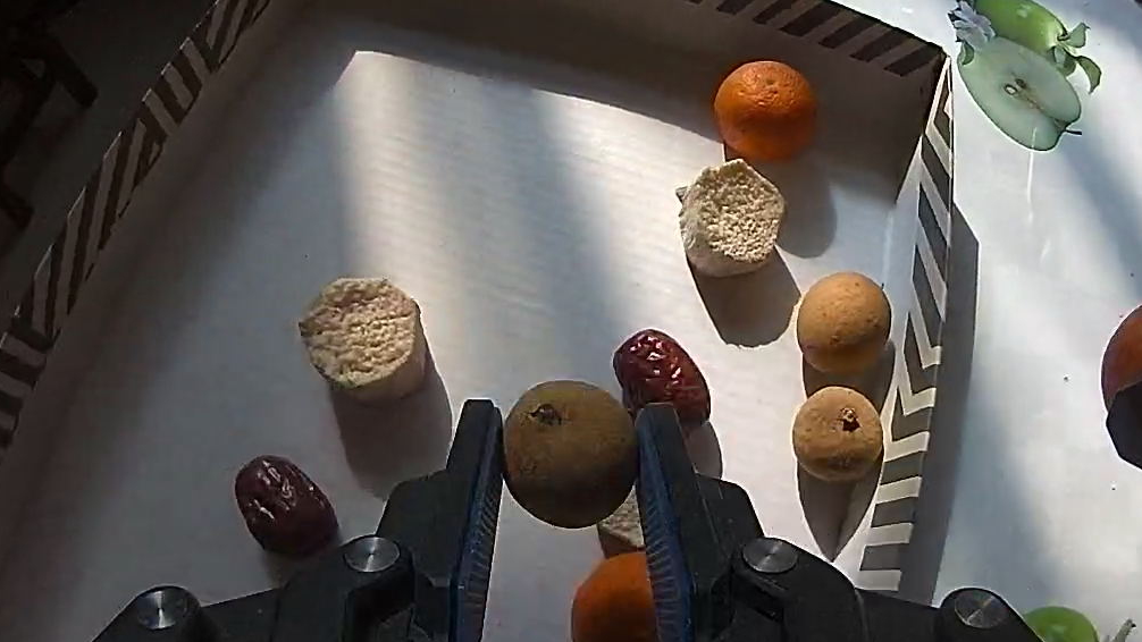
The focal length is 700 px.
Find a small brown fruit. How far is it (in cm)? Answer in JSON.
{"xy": [570, 438], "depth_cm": 10.9}
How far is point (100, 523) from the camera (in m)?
0.15
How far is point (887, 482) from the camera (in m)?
0.15
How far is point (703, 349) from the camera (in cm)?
18.6
